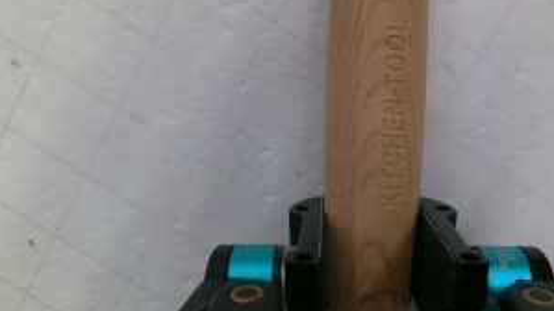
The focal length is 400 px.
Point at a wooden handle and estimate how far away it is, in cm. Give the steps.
Location: (377, 17)
Endpoints: (327, 168), (419, 171)
Size in pixels = √((419 − 327)² + (171 − 168)²) = 92 px
Physical size ≈ 1.8 cm
Depth = focal length × physical size ÷ size in pixels = 400 × 1.8 ÷ 92 = 7.8 cm
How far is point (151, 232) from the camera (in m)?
0.11
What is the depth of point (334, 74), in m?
0.08
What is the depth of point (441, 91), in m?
0.10
